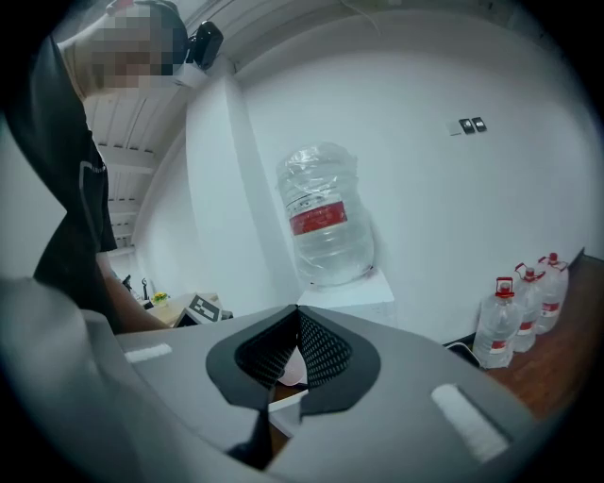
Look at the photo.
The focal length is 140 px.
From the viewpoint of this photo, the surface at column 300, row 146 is 776 millimetres away.
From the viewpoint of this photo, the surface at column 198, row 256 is 1274 millimetres away.
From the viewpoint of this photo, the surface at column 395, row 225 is 660 millimetres away.
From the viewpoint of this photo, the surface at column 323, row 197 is 389 millimetres away.
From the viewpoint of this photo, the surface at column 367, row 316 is 343 millimetres away.
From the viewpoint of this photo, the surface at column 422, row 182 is 582 millimetres away.
